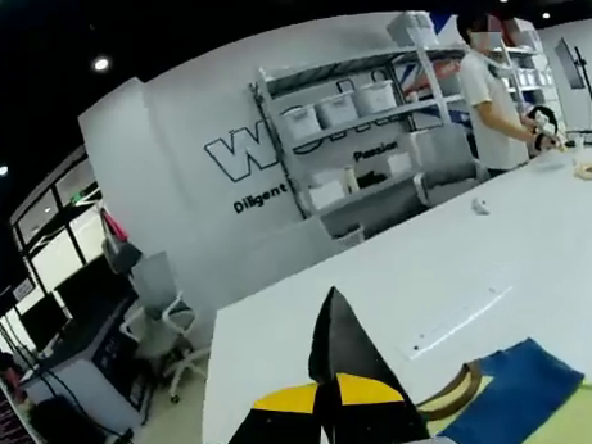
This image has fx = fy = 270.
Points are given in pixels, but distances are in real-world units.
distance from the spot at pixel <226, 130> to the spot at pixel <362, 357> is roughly 2.64 metres
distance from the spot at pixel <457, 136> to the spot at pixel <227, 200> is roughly 2.21 metres
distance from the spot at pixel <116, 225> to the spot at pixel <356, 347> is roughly 2.52 metres
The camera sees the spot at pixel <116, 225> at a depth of 2.04 metres.
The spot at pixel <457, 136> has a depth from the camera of 2.03 metres.
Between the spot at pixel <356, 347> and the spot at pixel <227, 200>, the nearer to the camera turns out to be the spot at pixel <356, 347>.
